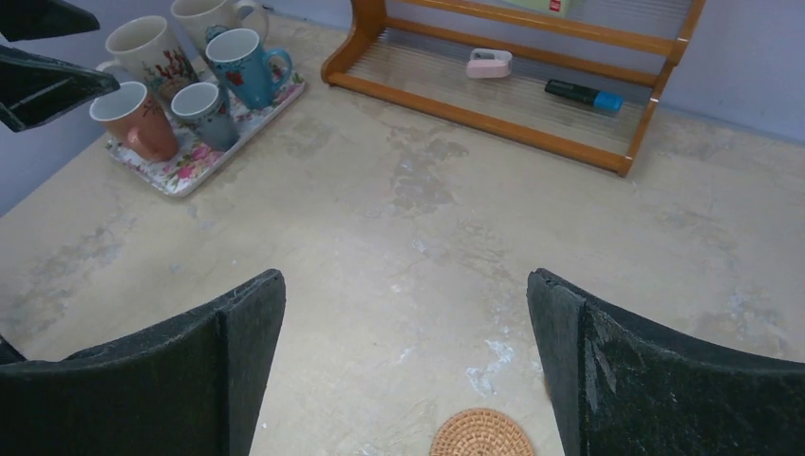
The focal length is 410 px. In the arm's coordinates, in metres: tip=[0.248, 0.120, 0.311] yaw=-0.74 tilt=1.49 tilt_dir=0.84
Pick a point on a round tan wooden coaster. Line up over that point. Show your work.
Round tan wooden coaster: at (478, 432)
Going straight down, the gripper lands at: (456, 422)
Error right in the picture: about 0.021 m
Error up in the picture: about -0.009 m
Picture right, in the arm's axes = (cos(yaw), sin(yaw)) = (cos(-0.74), sin(-0.74)) = (0.738, -0.674)
Picture up, in the arm's axes = (-sin(yaw), cos(yaw)) = (0.674, 0.738)
Move = error right * picture right + error up * picture up = 0.021 * (0.738, -0.674) + (-0.009) * (0.674, 0.738) = (0.009, -0.021) m
New position = tip + move = (0.248, 0.120) + (0.009, -0.021) = (0.257, 0.099) m
Distance to move = sqrt(0.009^2 + (-0.021)^2) = 0.023 m
Lined up before the move (within 0.02 m)? 0.023 >= 0.02, so no
